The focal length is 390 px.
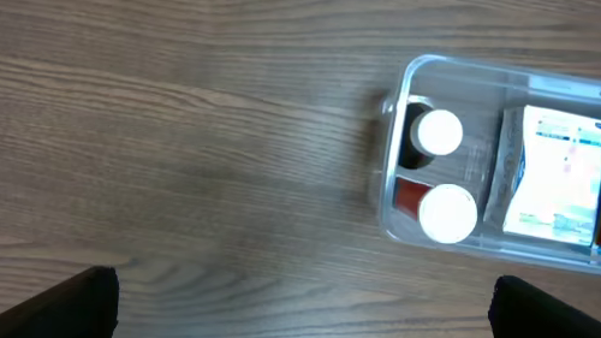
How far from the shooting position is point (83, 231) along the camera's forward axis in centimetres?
35.7

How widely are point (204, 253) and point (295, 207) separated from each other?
9.3 cm

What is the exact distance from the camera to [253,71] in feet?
1.169

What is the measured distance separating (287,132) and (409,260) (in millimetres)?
166

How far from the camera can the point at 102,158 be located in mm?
355

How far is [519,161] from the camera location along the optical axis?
32.8cm

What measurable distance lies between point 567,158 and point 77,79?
0.435 metres

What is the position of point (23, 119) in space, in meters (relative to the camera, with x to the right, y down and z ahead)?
(-0.250, -0.045, 0.350)

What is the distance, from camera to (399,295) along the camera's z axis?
1.221 feet

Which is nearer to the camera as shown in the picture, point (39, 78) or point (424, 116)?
point (424, 116)

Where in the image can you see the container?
[381, 175]

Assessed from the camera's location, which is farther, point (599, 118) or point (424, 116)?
point (599, 118)

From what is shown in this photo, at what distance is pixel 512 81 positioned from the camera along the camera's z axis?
357 millimetres

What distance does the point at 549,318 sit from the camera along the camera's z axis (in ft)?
0.244

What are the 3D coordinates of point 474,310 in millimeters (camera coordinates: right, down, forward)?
(166, 135, 376)

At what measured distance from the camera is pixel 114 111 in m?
0.353

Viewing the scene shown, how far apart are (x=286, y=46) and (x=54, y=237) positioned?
274 millimetres

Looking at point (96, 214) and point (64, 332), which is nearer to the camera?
point (64, 332)
